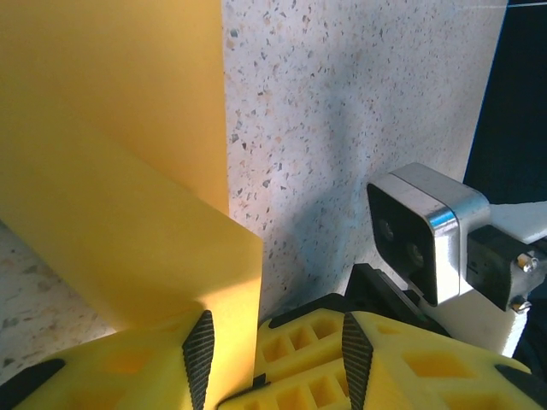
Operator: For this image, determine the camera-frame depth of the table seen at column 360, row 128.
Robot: 18.7 cm
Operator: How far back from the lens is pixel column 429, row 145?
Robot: 31.1 cm
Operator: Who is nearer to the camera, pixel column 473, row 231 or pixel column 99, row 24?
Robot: pixel column 99, row 24
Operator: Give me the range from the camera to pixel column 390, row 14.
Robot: 17.9 cm
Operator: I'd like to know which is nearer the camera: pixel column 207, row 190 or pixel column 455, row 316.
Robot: pixel column 207, row 190
